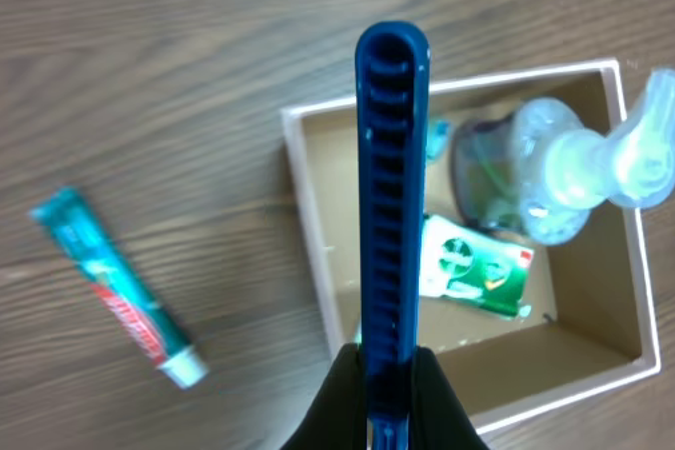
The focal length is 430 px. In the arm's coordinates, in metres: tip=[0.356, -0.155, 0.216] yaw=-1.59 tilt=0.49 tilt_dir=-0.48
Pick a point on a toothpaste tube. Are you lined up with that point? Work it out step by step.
Toothpaste tube: at (64, 215)
Spot straight below the gripper: (390, 364)
Error right in the picture ≈ -0.159 m
Error up in the picture ≈ 0.024 m
Picture right, in the arm's axes = (cos(yaw), sin(yaw)) = (cos(-1.59), sin(-1.59)) = (-0.019, -1.000)
Picture up, in the arm's axes = (-sin(yaw), cos(yaw)) = (1.000, -0.019)
Move = error right * picture right + error up * picture up = -0.159 * (-0.019, -1.000) + 0.024 * (1.000, -0.019) = (0.027, 0.159) m
Goal = tip + move = (0.356, -0.155) + (0.027, 0.159) = (0.383, 0.004) m
Length of the move = sqrt(0.027^2 + 0.159^2) = 0.161 m
Lined up (within 0.02 m)? 0.161 >= 0.02, so no
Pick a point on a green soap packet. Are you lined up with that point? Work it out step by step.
Green soap packet: at (476, 265)
Spot straight below the gripper: (390, 364)
Error right in the picture ≈ 0.107 m
Error up in the picture ≈ -0.009 m (measured parallel to the ground, though from here the point appears above the landing spot)
Picture right, in the arm's axes = (cos(yaw), sin(yaw)) = (cos(-1.59), sin(-1.59)) = (-0.019, -1.000)
Picture up, in the arm's axes = (-sin(yaw), cos(yaw)) = (1.000, -0.019)
Move = error right * picture right + error up * picture up = 0.107 * (-0.019, -1.000) + (-0.009) * (1.000, -0.019) = (-0.011, -0.107) m
Goal = tip + move = (0.356, -0.155) + (-0.011, -0.107) = (0.345, -0.262) m
Length of the move = sqrt((-0.011)^2 + (-0.107)^2) = 0.108 m
Lined up (within 0.02 m)? 0.108 >= 0.02, so no
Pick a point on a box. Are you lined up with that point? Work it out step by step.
Box: at (530, 363)
Spot straight below the gripper: (390, 364)
Error right in the picture ≈ 0.141 m
Error up in the picture ≈ -0.076 m
Picture right, in the arm's axes = (cos(yaw), sin(yaw)) = (cos(-1.59), sin(-1.59)) = (-0.019, -1.000)
Picture up, in the arm's axes = (-sin(yaw), cos(yaw)) = (1.000, -0.019)
Move = error right * picture right + error up * picture up = 0.141 * (-0.019, -1.000) + (-0.076) * (1.000, -0.019) = (-0.079, -0.140) m
Goal = tip + move = (0.356, -0.155) + (-0.079, -0.140) = (0.277, -0.295) m
Length of the move = sqrt((-0.079)^2 + (-0.140)^2) = 0.161 m
Lined up (within 0.02 m)? 0.161 >= 0.02, so no
